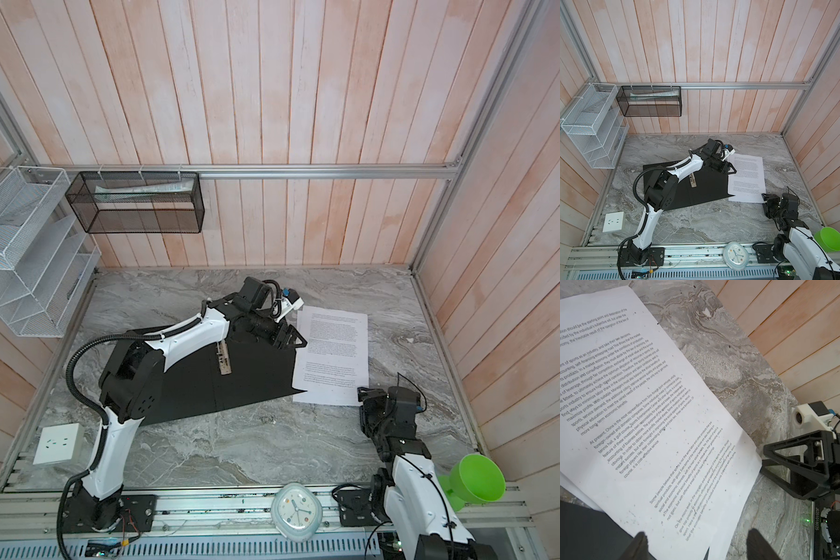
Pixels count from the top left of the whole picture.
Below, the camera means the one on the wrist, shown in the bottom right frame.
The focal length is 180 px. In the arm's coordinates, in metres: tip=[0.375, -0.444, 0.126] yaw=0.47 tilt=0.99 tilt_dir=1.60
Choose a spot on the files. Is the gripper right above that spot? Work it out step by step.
Files: pixel (611, 410)
Where the gripper would land: (635, 530)
Error right in the image ≈ -0.040 m
Error up in the image ≈ 0.111 m
Image right, in the arm's axes = (cos(yaw), sin(yaw)) = (cos(0.47), sin(0.47)) = (0.892, 0.453)
Image up, in the arm's axes = (-sin(yaw), cos(yaw)) = (-0.453, 0.892)
Move = error right × image right + error up × image up = -0.040 × (0.892, 0.453) + 0.111 × (-0.453, 0.892) = (-0.086, 0.081) m
Goal = tip + move = (0.375, -0.444) + (-0.086, 0.081) = (0.289, -0.363) m
Distance to move = √((-0.086)² + 0.081²) = 0.118 m
Lined up (within 0.02 m)? 0.118 ≥ 0.02, so no
